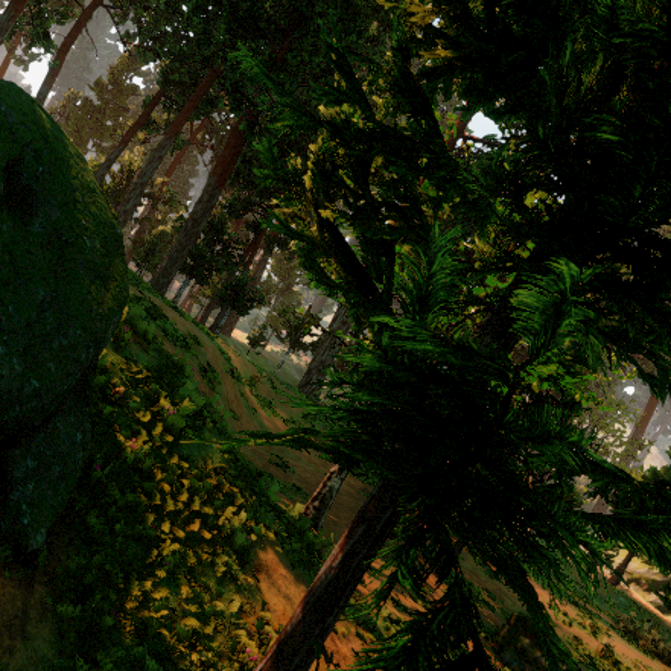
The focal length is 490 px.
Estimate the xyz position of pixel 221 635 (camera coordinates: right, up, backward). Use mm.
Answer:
(-1621, -4217, -6544)

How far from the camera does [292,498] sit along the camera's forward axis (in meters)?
15.9

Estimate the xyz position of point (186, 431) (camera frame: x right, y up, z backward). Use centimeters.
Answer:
(-279, -178, -871)

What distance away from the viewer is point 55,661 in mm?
4495

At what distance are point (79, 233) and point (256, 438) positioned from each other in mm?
4414

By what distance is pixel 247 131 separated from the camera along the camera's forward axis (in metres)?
22.1

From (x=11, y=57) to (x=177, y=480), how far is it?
68.5m

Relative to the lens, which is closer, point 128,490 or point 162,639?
point 162,639

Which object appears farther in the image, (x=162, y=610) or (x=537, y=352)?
(x=162, y=610)

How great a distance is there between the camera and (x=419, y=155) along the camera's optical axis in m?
4.97

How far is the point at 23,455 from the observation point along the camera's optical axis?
4.98 m

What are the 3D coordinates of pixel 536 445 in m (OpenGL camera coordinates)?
(0.69, -0.39, -1.77)

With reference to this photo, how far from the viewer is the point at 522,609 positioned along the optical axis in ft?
61.8

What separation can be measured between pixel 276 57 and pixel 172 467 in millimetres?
19894

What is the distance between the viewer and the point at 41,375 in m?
4.94

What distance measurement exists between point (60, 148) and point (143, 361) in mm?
4278

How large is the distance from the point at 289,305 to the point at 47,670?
59617mm

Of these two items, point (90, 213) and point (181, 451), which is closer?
point (90, 213)

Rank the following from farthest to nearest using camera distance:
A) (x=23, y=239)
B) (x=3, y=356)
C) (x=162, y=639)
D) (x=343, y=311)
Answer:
(x=343, y=311) > (x=162, y=639) > (x=23, y=239) > (x=3, y=356)

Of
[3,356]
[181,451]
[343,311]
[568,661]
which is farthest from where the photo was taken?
[343,311]

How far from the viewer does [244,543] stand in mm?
8041

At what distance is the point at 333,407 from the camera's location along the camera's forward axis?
6.49ft

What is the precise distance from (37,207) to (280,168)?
3.03m
